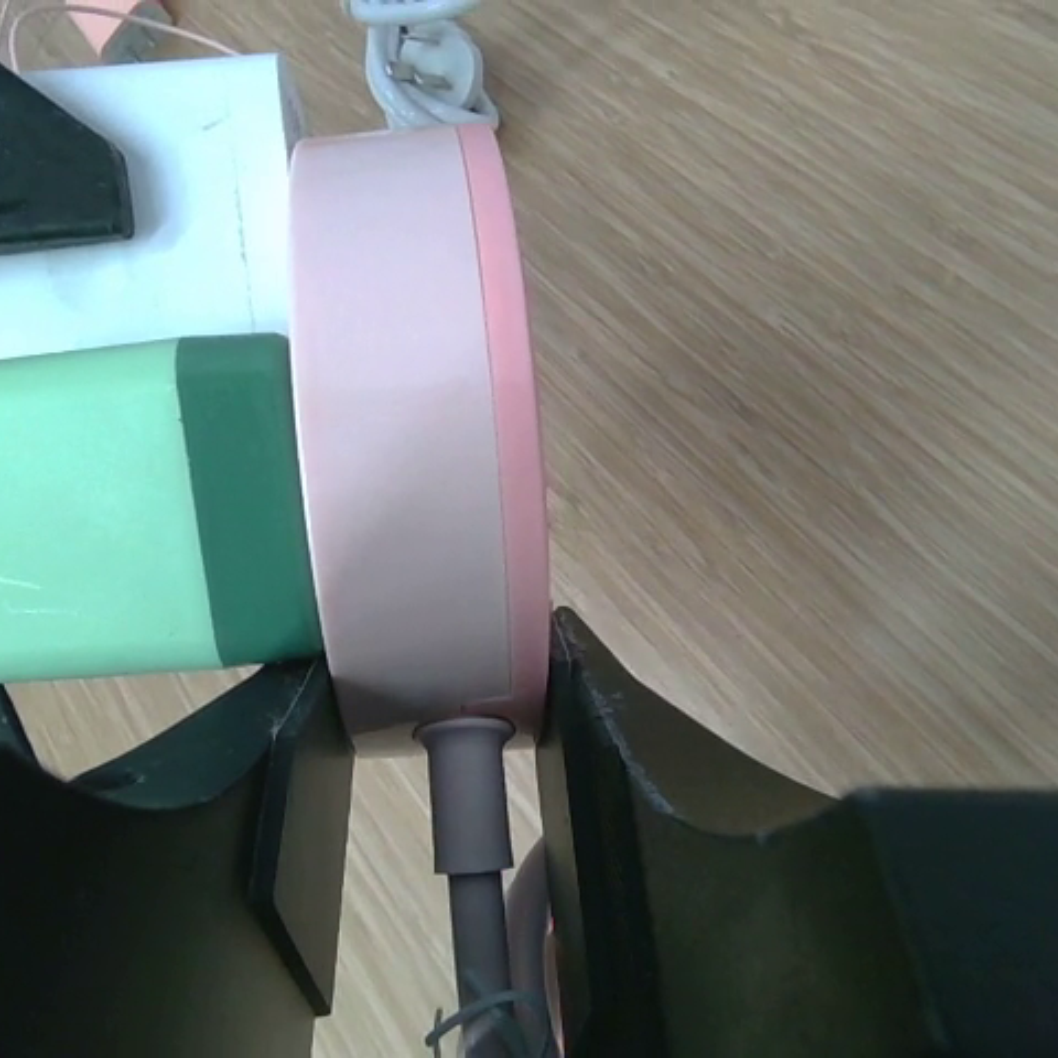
Q: Give the true size of the pink socket at (411, 351) along its longest axis.
A: It's about 2.9 inches long.
Q: How wide is the pink socket at (411, 351) where the fingers would close on it?
A: About 1.0 inches.
Q: camera to the pink socket at (411, 351) distance pls
A: Looks like 3.8 inches.
